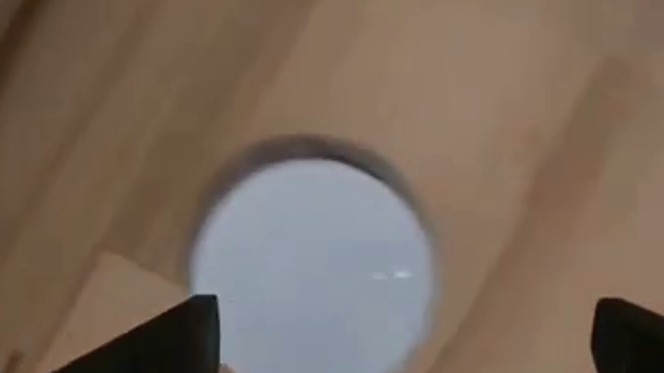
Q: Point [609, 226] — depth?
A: 24.9 cm
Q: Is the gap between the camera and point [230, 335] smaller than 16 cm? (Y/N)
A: N
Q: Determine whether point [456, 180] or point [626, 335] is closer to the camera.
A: Point [626, 335]
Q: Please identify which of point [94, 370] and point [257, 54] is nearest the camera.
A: Point [94, 370]
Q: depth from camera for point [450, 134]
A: 24.2 cm
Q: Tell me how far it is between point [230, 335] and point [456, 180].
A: 10.5 cm
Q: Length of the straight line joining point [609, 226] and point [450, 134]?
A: 7.7 cm
